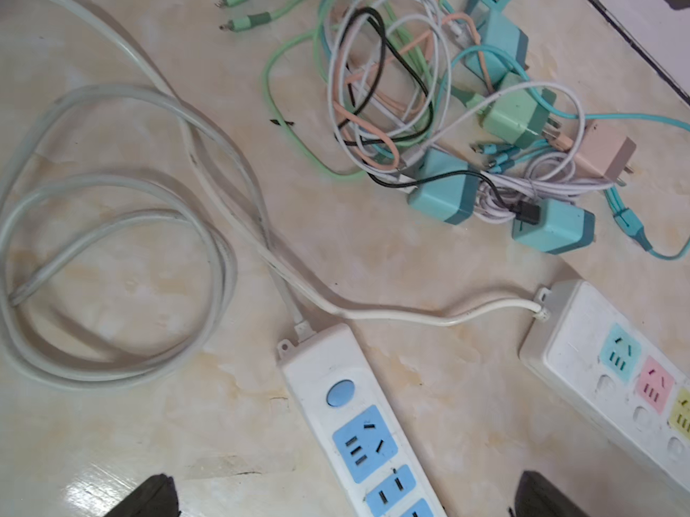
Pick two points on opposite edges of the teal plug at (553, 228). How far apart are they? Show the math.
Physical size: about 4.2 cm
Edge pixels: (546, 252), (562, 202)
Size in pixels = sqrt((562 - 546)^2 + (252 - 202)^2) = 52 px
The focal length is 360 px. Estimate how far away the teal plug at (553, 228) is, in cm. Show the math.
Depth = focal length * physical size / size in pixels = 360 * 4.2 / 52 = 29.1 cm
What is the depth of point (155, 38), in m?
0.25
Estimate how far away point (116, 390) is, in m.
0.22
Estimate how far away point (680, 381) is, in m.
0.30
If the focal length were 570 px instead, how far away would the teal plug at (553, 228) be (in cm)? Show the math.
Depth = focal length * physical size / size in pixels = 570 * 4.2 / 52 = 46.0 cm
